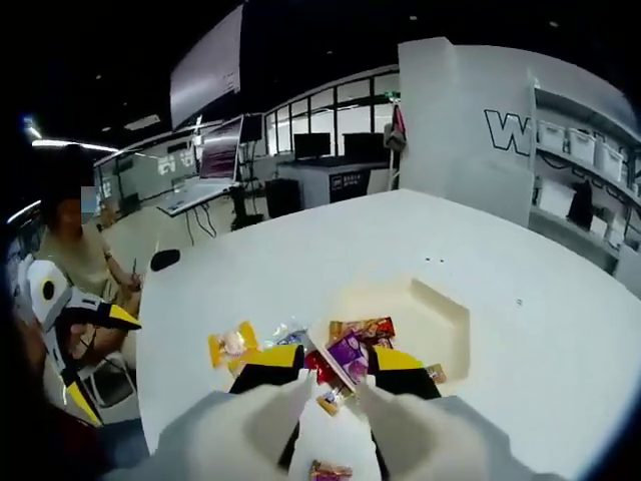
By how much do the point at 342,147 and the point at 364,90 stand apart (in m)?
1.280

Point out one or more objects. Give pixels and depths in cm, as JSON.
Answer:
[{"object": "cream container", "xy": [442, 331], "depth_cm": 25.9}]

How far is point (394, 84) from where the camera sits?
97.97 inches

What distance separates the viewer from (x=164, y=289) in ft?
1.163

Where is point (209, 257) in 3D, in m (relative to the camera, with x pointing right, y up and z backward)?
(-0.315, -0.016, -0.477)

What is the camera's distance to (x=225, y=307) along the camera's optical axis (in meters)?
0.323

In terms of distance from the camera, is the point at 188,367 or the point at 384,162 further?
the point at 384,162

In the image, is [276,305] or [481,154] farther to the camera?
[481,154]

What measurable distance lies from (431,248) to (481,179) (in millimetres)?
2013

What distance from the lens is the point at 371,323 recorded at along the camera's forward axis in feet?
0.869

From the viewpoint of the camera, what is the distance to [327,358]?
205 millimetres

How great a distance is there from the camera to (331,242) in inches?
20.74

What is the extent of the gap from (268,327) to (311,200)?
2.234 m

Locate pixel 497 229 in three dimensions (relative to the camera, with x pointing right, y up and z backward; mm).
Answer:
(590, 75, -587)

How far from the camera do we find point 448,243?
507 millimetres

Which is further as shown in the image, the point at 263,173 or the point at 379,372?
the point at 263,173

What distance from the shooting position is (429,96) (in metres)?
1.766

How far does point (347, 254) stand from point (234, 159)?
483 millimetres
